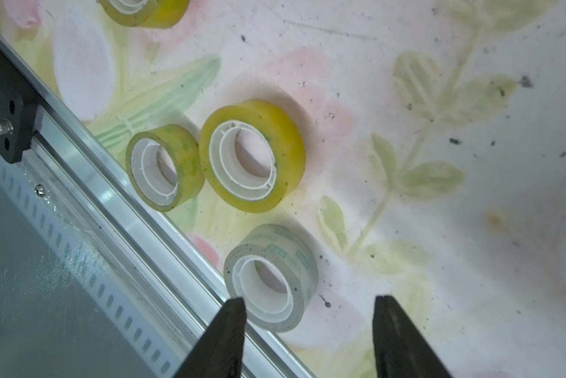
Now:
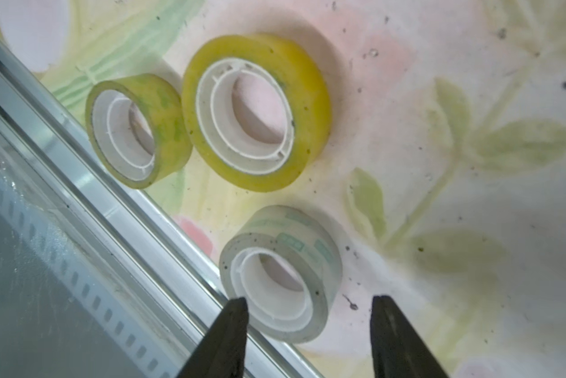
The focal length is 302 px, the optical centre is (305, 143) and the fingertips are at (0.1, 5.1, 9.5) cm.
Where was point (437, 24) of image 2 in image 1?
[369, 99]
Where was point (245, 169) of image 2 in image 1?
[244, 197]
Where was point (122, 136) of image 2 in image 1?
[151, 171]
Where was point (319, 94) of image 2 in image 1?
[294, 144]
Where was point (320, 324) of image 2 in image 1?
[298, 315]
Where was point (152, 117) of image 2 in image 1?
[176, 158]
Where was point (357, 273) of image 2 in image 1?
[329, 277]
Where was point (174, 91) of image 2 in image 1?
[193, 138]
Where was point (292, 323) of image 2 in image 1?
[278, 316]
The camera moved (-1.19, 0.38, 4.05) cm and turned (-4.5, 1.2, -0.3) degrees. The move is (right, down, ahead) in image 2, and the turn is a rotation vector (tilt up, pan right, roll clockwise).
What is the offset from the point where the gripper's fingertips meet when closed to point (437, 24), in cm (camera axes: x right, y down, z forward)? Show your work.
Same point in image 1: (369, 99)
Lens distortion: small
With the camera's turn undone = (369, 99) rotated by (4.5, -1.2, 0.3) degrees = (364, 75)
Shift in x = 364 - 437 = -73 px
Pixels from centre = 364 - 305 = 59 px
Depth = (focal length * move right - pixels from centre * move ahead) / shift = (302 * (-1.19) - 59 * 4.05) / (-73) = (-359.38 - 238.95) / (-73) = -598.33 / (-73) = 8.2 cm
Right of the camera: about 3.6 cm
Down from the camera: about -3.0 cm
From the fingertips = (right, down, depth) - fingertips = (3.6, -3.0, 8.2) - (0.1, 5.1, 9.5) = (3.5, -8.1, -1.3) cm
If I closed now, would that point be between the fingertips? no
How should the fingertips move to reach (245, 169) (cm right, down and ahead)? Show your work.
Same point in image 1: (244, 197)
Lens distortion: small
With the camera's turn undone = (244, 197) rotated by (4.5, -1.2, 0.3) degrees = (238, 173)
Shift in x = 238 - 245 = -7 px, too small to triangulate
Estimated depth: about 10.2 cm
Right of the camera = (x - centre x) * depth / focal length = (245 - 305) * 10.2 / 302 = -2.0 cm
Down from the camera = (y - centre y) * depth / focal length = (169 - 143) * 10.2 / 302 = 0.9 cm
From the fingertips = (right, down, depth) - fingertips = (-2.0, 0.9, 10.2) - (0.1, 5.1, 9.5) = (-2.1, -4.2, 0.7) cm
If I closed now, would that point be between the fingertips? no
